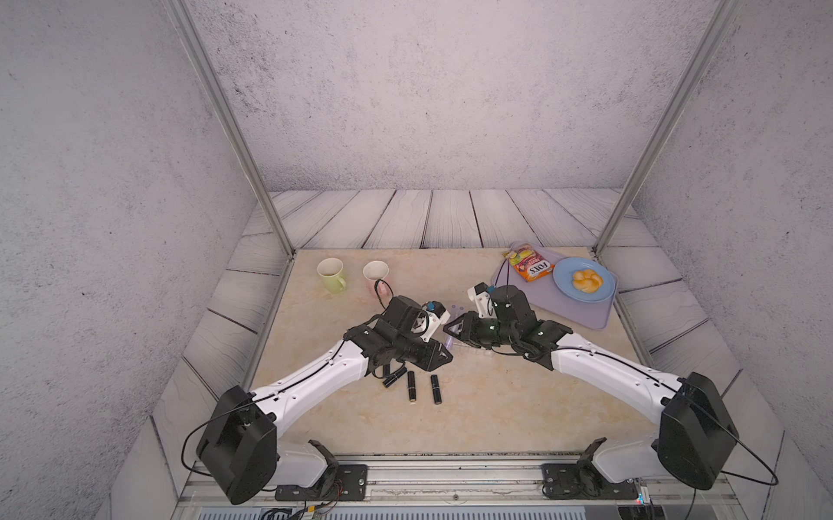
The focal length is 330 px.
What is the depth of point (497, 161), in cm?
100.5
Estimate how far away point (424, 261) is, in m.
1.214
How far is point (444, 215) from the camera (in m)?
1.154
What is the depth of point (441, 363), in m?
0.742
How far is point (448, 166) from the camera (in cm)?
101.7
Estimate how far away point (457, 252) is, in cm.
123.0
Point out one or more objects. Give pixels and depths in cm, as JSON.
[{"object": "black lipstick", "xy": [436, 387], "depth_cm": 88.1}, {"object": "orange snack packet", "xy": [527, 261], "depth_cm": 114.3}, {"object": "green mug", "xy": [328, 269], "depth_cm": 106.9}, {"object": "bread roll", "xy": [587, 281], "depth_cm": 108.9}, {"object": "blue plate", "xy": [585, 280], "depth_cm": 108.8}]
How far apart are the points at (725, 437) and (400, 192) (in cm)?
94.9
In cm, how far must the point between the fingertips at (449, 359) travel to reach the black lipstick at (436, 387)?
14.7
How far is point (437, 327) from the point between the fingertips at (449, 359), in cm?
10.6
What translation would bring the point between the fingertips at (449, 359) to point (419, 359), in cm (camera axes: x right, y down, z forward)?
-7.0, -2.2, -8.1
